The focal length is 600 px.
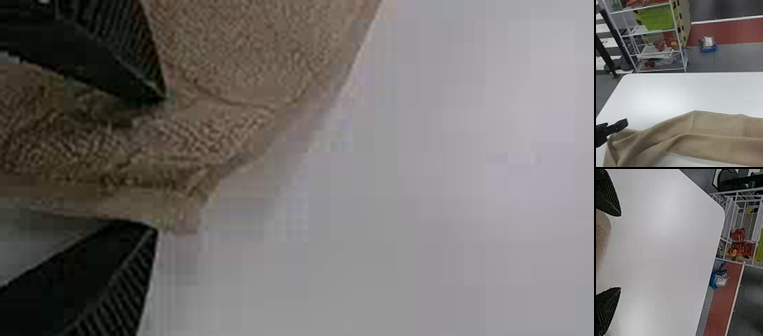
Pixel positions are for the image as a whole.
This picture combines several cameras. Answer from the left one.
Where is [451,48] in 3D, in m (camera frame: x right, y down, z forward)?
(0.070, -0.054, 0.269)

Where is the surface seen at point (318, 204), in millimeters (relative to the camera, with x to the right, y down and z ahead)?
(9, 14, 232)

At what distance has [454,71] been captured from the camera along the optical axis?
0.267m

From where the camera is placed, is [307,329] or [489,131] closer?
[307,329]

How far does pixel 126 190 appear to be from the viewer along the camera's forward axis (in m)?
0.199

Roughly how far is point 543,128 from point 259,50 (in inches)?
5.79

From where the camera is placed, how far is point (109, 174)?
19.8 centimetres

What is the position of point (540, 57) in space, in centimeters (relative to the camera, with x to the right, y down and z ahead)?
(12.1, -5.6, 28.9)

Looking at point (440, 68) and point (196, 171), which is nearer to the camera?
point (196, 171)

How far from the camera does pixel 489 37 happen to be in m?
0.279

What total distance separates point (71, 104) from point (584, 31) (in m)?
0.251

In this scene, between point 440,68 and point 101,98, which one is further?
point 440,68

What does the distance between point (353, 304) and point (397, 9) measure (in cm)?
12.8

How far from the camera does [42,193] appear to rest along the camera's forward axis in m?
0.195

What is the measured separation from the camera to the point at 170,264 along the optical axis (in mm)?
210

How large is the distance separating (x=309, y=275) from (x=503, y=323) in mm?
93

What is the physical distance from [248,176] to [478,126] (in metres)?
0.111

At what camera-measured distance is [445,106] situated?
10.31 inches

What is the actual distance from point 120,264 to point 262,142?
6.9 centimetres

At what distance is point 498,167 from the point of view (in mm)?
267

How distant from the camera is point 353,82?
9.73 inches
